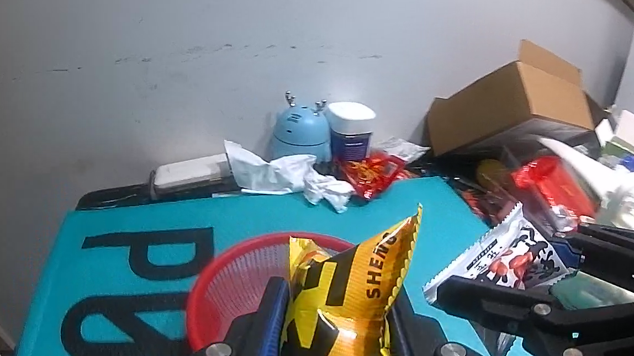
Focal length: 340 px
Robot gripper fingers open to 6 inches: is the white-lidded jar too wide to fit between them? No.
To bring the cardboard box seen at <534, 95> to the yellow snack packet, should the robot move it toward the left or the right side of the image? Left.
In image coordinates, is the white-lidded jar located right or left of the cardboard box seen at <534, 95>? Left.
